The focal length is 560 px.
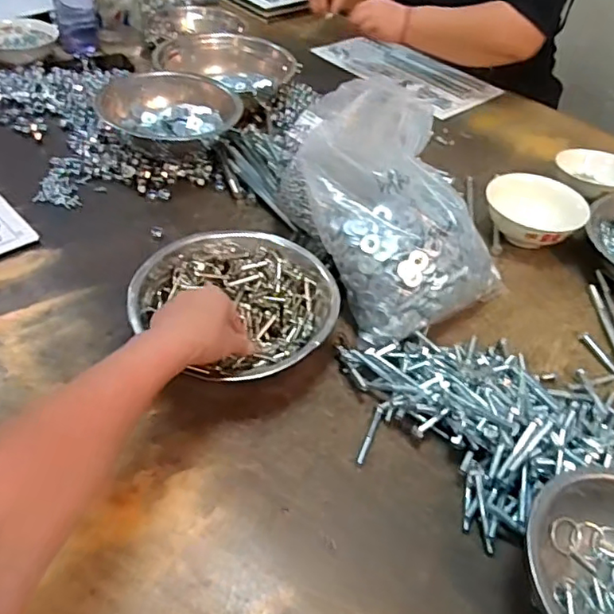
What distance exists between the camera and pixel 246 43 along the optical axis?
1.07 meters

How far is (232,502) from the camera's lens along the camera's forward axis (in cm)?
50.1

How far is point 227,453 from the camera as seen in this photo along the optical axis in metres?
0.54

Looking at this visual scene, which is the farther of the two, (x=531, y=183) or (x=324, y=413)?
(x=531, y=183)

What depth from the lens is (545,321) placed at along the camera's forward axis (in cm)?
72.2

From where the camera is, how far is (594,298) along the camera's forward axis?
76.1cm

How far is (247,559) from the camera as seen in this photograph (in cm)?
46.9

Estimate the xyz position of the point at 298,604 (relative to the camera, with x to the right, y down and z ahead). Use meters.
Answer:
(-0.007, 0.240, 0.453)

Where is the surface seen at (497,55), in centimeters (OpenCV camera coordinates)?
(38.7, -51.2, 114.1)

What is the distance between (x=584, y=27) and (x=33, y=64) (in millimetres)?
1777

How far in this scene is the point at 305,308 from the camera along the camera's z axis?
0.65 m

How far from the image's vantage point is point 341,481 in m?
0.53

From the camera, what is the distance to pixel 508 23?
1.09 metres

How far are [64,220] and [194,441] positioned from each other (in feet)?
1.32

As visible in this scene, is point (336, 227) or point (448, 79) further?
point (448, 79)

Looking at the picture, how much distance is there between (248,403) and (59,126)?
656 mm

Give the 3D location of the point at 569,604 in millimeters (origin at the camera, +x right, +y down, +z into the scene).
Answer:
(212, 241, 455)

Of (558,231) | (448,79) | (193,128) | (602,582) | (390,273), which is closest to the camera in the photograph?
(602,582)

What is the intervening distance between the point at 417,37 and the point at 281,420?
938mm

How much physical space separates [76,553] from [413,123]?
593 millimetres

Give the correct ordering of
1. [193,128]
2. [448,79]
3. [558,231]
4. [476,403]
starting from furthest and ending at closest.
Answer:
[448,79] > [193,128] > [558,231] > [476,403]

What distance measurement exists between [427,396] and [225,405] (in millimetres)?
203
